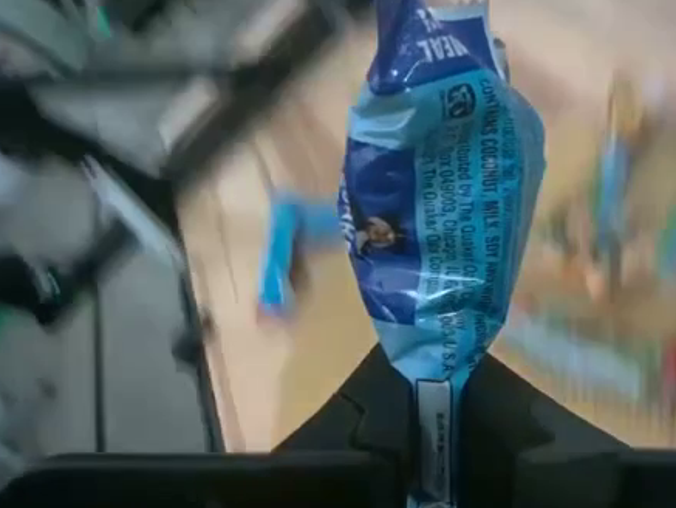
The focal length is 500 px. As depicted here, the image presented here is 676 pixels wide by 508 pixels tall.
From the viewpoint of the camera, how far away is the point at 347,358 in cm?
39.2

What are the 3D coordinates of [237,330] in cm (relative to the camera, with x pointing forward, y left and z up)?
(49.3, 9.6, -7.4)

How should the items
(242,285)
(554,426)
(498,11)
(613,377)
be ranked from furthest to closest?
(242,285) > (498,11) > (613,377) > (554,426)

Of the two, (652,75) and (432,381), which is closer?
(432,381)

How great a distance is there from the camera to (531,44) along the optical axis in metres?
0.399

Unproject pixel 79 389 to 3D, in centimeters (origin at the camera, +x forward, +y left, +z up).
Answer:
(244.7, 122.2, -64.4)

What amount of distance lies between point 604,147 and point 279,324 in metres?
0.299

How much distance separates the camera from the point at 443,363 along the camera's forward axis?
3.00 inches

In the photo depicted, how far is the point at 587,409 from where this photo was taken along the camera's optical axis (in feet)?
0.884

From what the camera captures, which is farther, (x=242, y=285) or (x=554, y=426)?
(x=242, y=285)

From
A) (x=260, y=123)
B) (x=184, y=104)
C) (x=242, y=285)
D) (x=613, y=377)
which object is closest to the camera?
(x=613, y=377)

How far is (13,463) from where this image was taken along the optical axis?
2466 millimetres

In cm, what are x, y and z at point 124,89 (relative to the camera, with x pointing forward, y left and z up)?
(55.9, 22.9, 17.7)

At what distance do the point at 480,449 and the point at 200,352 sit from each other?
0.482 metres

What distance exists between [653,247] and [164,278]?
1.721 feet

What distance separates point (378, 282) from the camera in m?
0.079

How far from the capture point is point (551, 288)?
0.309 meters

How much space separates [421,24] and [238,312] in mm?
456

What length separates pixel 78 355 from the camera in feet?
8.465

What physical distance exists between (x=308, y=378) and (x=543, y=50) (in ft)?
1.058

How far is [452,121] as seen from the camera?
69 mm

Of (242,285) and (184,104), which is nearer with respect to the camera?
(242,285)

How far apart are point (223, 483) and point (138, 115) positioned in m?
0.696
